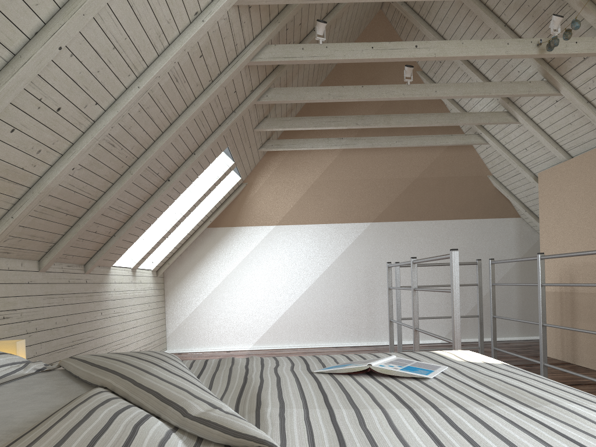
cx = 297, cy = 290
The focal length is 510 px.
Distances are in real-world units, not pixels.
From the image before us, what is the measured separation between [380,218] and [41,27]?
4221 mm

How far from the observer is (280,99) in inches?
131

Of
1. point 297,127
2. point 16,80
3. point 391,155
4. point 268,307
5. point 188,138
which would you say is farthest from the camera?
point 268,307

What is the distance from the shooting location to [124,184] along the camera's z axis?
2.65 metres

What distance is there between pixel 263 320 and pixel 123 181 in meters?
2.91

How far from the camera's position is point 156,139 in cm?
264

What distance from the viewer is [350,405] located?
918mm

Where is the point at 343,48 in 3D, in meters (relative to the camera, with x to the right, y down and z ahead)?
(0.24, -1.29, 2.73)

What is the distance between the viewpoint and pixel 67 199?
237 centimetres

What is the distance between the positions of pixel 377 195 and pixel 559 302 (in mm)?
2002

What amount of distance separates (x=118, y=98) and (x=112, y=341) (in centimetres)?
210

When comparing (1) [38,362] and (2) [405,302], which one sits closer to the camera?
(1) [38,362]

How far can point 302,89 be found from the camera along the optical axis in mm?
3329

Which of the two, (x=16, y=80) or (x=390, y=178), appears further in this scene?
(x=390, y=178)

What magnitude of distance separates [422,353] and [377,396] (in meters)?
0.69

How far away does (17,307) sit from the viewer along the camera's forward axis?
95.3 inches

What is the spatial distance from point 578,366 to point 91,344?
345cm

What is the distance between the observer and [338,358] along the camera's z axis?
1558 mm

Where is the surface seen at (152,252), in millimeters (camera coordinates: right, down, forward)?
(-1239, -317, 4368)

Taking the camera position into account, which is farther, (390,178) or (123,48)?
(390,178)

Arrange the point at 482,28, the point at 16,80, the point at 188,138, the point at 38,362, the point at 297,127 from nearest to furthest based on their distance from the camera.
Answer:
the point at 16,80 < the point at 38,362 < the point at 188,138 < the point at 482,28 < the point at 297,127

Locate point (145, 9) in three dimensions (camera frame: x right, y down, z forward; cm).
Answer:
(-52, -96, 175)

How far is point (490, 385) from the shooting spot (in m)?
1.09
